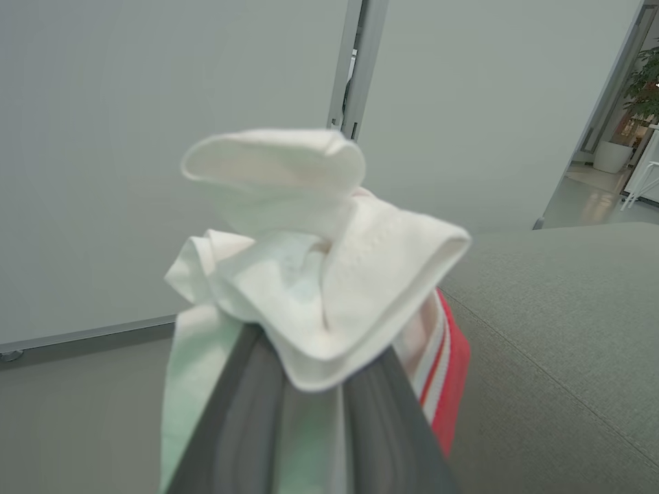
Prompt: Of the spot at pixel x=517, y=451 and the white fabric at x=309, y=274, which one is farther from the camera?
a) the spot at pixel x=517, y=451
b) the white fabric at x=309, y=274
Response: a

